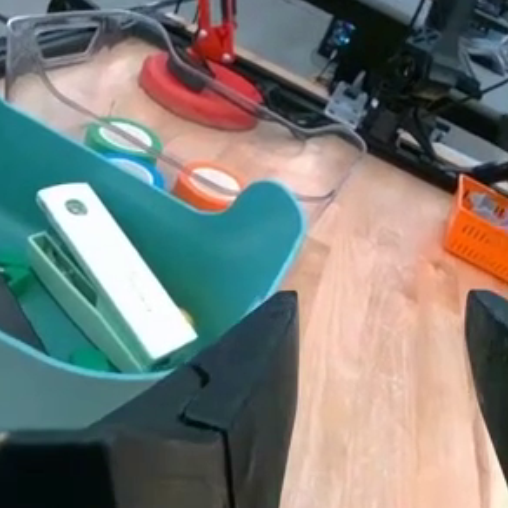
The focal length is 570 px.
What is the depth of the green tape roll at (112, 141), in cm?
47.2
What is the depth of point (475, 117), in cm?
107.0
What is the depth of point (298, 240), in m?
0.284
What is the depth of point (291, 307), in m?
0.097
